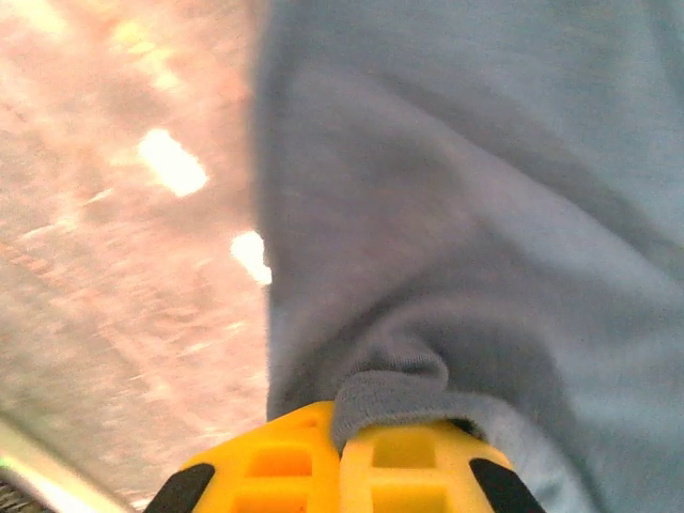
The camera's distance to the surface at <222, 293> is greater than its distance to the surface at <491, 24> by 2.9 centimetres.
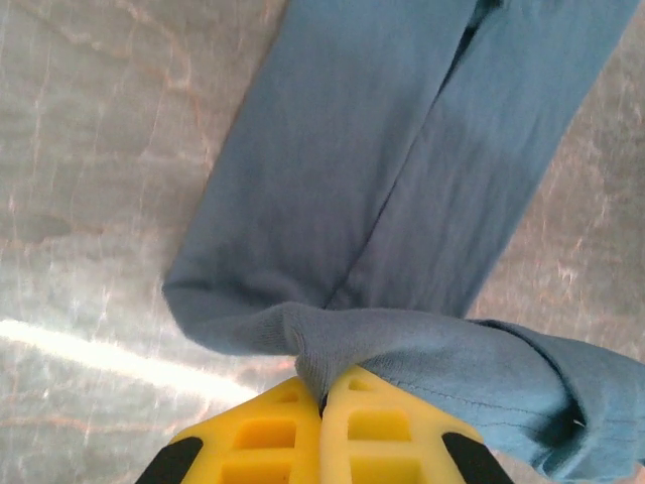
The camera's distance to the surface at <513, 66> is greater than its distance to the surface at <73, 42> by 9.6 centimetres.
